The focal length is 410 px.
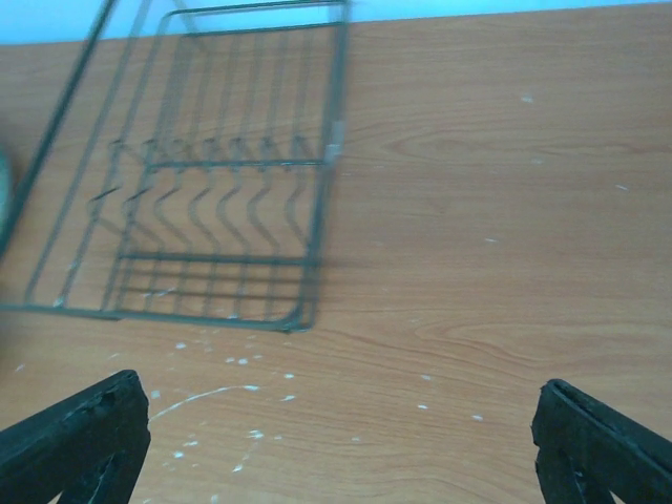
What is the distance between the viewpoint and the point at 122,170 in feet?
1.565

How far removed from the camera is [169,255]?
0.422m

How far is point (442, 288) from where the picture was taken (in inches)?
14.39

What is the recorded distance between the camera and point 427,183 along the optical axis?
0.409 meters

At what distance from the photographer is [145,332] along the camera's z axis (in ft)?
1.289

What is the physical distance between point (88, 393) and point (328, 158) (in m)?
0.385

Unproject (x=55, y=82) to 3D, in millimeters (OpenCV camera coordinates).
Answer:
(-385, -230, 557)

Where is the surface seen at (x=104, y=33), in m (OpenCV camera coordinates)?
(-0.327, -0.307, 0.574)

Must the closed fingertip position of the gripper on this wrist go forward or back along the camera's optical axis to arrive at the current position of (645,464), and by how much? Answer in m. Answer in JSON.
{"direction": "back", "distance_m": 0.035}

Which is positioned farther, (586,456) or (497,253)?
(497,253)

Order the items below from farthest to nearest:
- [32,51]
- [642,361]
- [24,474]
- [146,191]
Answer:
[32,51]
[146,191]
[642,361]
[24,474]

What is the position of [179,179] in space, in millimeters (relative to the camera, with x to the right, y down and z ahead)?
(-175, -79, 458)

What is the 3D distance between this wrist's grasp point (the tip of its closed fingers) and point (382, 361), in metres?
0.264

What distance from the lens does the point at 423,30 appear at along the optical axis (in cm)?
48.9

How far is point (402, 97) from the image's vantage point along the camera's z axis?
0.455 metres

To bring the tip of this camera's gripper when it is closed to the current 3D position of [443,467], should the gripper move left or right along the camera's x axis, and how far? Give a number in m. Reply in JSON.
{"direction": "right", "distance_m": 0.081}

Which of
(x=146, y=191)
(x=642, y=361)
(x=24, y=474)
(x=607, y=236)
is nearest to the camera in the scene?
(x=24, y=474)

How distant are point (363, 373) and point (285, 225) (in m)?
0.163

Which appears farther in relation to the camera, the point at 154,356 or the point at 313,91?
the point at 313,91

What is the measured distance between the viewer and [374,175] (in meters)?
0.421

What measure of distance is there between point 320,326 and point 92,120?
1.330 feet

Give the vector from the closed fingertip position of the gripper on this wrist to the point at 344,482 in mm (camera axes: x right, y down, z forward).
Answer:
(6, 149, 223)

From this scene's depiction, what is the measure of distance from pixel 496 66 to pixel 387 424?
38.9cm

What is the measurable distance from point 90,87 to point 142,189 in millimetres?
200

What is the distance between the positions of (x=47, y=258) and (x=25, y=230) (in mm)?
55

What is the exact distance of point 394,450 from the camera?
0.322 metres

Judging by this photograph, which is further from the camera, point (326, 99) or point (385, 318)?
point (326, 99)
